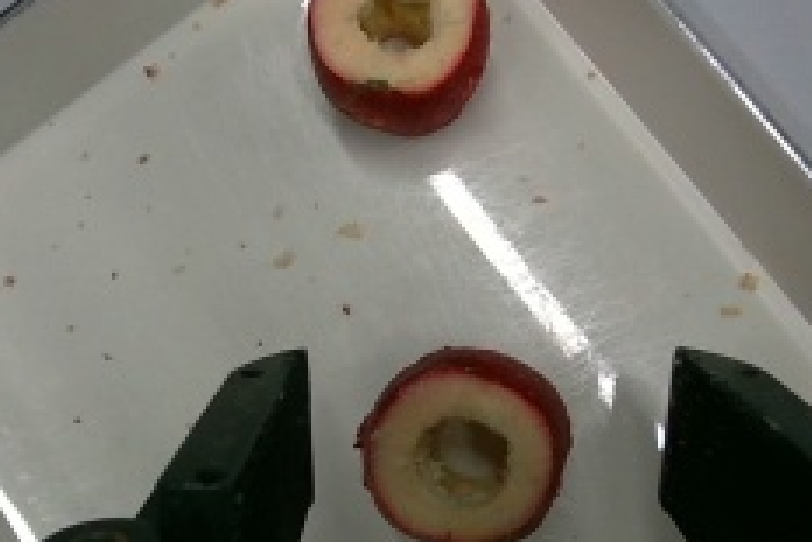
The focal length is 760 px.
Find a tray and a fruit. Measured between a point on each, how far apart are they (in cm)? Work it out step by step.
Tray: pixel (106, 218), depth ≈ 13.7 cm
Fruit: pixel (400, 12), depth ≈ 12.1 cm
Offset across the image ≈ 6.2 cm
Depth offset = 13.7 - 12.1 = 1.6 cm
Total distance = √(offset across the image² + depth offset²) = √(6.2² + 1.6²) = 6.4 cm
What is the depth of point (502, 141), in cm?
13.1
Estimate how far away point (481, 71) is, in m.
0.123
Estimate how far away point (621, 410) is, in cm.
12.4
